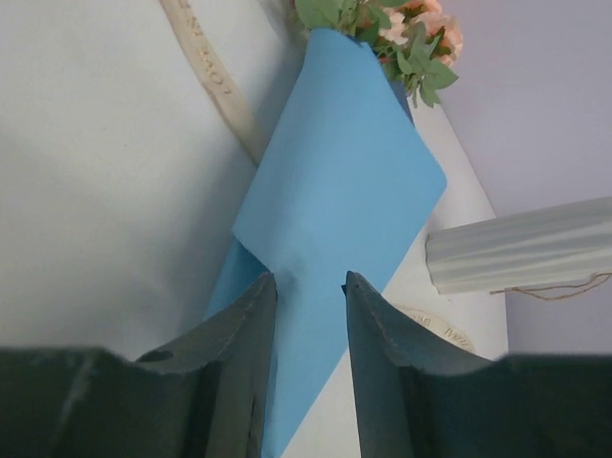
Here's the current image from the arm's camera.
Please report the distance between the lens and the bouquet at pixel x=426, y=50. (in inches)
17.0
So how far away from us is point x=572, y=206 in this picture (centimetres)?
39.9
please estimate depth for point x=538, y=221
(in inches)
15.9
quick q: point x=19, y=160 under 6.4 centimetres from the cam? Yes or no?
No.
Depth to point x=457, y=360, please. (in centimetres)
6.8
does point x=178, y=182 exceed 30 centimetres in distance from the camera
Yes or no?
No.
